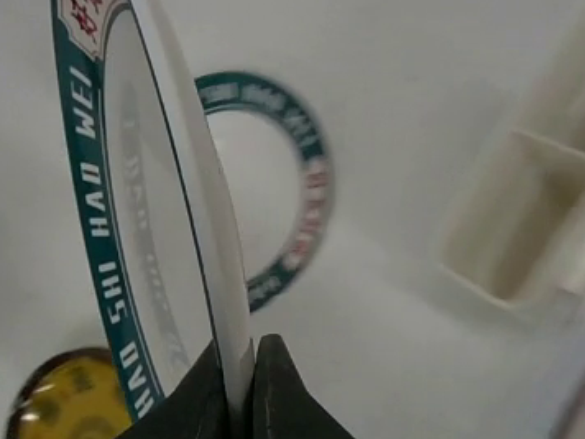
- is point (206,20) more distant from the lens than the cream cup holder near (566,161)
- Yep
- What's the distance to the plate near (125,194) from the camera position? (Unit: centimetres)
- ~22.7 cm
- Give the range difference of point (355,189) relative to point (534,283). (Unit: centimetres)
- ~19.1 cm
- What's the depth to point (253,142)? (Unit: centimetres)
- ~46.2 cm
